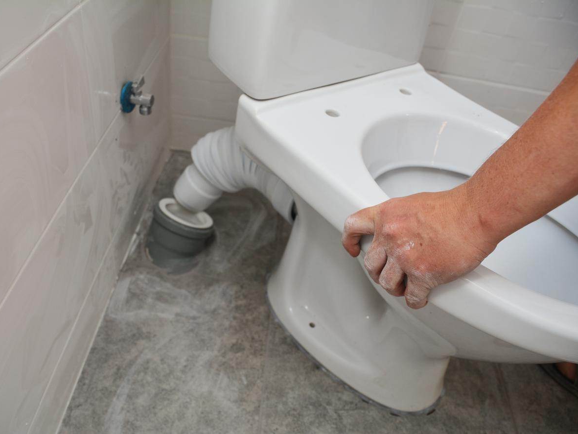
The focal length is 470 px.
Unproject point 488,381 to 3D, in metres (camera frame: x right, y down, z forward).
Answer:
(0.36, 0.30, 0.86)

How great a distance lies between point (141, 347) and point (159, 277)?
155 mm

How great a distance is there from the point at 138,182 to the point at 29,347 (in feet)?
1.44

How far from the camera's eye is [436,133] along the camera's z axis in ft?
2.28

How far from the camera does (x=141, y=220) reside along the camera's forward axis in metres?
1.00

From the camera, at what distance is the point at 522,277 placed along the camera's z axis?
633mm

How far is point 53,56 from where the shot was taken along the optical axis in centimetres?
47

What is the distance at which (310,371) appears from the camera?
2.68 ft

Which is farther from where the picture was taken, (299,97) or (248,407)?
(248,407)

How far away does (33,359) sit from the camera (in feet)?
1.82

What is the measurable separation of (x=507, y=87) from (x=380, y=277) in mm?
731

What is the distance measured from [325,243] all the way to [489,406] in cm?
42

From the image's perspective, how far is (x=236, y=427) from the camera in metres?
0.72

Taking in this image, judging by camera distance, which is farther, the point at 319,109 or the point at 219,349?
the point at 219,349

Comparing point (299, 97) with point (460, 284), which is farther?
point (299, 97)

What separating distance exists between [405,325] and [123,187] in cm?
52

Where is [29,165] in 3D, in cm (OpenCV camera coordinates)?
(-25, -5, 46)

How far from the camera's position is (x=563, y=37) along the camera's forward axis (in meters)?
0.90

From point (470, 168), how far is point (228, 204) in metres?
0.57

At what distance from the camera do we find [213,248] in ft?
3.24

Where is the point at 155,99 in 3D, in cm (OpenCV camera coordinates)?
(-27, -24, 94)

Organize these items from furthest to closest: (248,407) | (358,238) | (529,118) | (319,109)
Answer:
1. (248,407)
2. (319,109)
3. (358,238)
4. (529,118)

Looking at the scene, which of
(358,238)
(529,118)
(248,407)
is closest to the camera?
(529,118)
